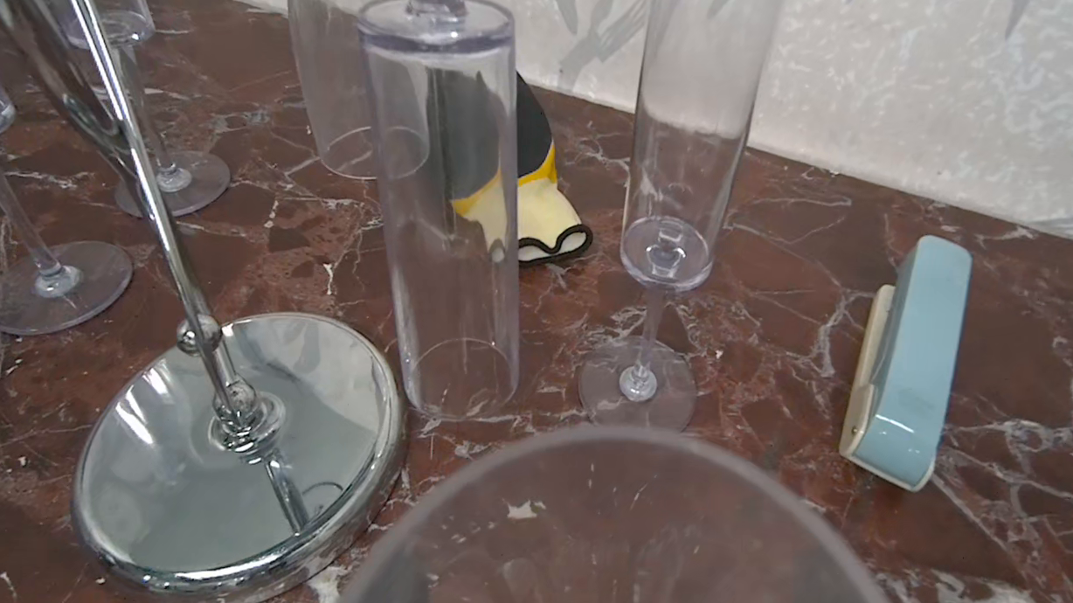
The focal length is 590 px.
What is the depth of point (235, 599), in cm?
25.6
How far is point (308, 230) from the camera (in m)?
0.42
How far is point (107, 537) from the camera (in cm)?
25.2
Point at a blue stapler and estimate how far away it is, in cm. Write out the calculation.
Location: (912, 336)
Opposite edges: (881, 477), (936, 237)
Apparent size = √((936 − 881)² + (477 − 237)²) = 246 px
Actual size ≈ 15.0 cm
Depth = focal length × actual size / apparent size = 590 × 15.0 / 246 = 36.0 cm
